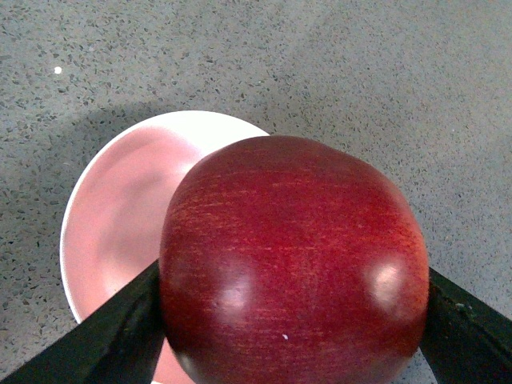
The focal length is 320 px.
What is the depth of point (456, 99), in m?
0.327
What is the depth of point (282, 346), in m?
0.066
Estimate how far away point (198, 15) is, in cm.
21.5
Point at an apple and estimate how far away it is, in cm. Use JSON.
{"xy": [292, 240], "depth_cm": 6.9}
